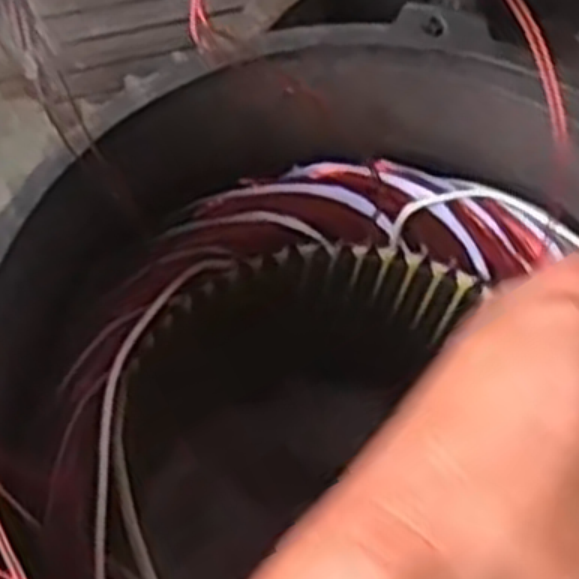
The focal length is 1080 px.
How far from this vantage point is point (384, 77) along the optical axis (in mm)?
511

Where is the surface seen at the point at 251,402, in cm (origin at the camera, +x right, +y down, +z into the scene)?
(-2.8, 8.0, 78.2)

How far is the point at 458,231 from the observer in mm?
559

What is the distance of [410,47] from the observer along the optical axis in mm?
491

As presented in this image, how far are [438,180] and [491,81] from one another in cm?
6.6

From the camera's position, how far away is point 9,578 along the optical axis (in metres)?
0.381

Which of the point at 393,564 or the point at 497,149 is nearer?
the point at 393,564

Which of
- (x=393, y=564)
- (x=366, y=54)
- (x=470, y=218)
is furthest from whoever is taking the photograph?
(x=470, y=218)

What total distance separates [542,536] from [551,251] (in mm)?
327

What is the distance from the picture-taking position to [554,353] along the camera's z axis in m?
0.250

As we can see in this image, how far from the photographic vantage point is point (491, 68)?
49.3 cm

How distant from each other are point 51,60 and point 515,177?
391 mm

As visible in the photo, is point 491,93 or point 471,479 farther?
point 491,93

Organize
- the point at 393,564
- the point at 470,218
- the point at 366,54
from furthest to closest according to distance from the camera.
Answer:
1. the point at 470,218
2. the point at 366,54
3. the point at 393,564

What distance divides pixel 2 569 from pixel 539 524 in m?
0.217

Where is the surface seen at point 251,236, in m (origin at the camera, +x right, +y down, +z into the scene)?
(-0.019, -0.027, 0.547)

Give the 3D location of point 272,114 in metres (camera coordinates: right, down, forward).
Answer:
(-0.008, -0.086, 0.526)

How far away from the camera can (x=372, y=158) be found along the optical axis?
55.4 cm

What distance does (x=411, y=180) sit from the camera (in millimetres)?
552

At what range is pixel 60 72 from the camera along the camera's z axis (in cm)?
78.9

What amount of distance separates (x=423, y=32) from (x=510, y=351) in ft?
0.884

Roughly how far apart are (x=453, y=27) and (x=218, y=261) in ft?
0.536

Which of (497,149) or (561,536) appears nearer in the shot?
(561,536)
